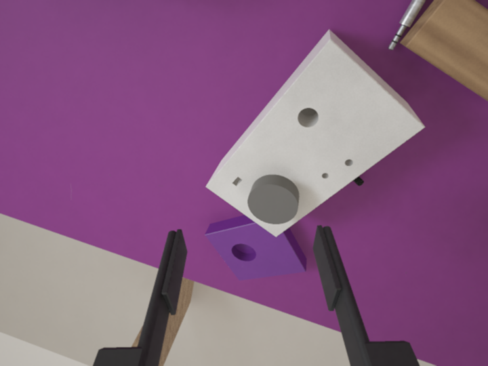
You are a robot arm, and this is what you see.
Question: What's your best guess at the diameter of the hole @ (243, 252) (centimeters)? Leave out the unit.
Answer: 2.7

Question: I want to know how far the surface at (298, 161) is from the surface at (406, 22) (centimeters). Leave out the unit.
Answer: 10.1

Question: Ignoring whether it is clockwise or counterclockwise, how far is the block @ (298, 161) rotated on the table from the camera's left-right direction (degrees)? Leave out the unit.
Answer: 54

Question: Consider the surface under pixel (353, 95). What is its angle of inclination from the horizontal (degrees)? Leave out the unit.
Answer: 0

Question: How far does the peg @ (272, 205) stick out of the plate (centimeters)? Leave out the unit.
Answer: 1.3

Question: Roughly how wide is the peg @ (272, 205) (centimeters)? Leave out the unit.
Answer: 3.7

